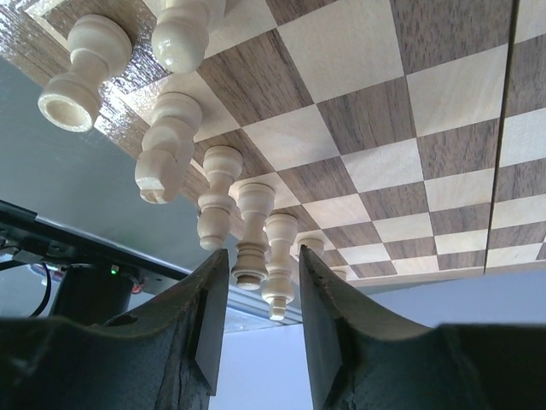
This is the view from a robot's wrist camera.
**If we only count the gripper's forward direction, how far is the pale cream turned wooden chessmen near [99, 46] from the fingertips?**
0.5 in or so.

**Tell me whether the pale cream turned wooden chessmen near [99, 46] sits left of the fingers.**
Yep

